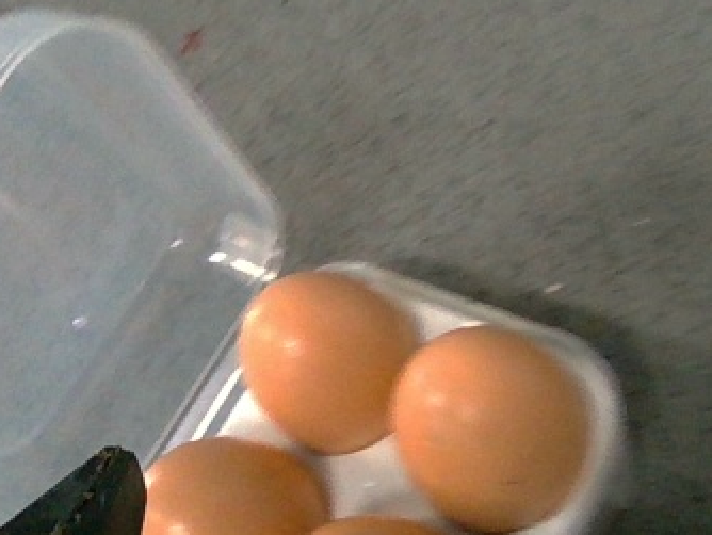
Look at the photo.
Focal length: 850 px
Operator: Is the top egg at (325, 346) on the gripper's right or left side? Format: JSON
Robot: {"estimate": "left"}
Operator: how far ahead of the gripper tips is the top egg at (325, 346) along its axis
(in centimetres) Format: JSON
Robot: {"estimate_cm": 8.6}
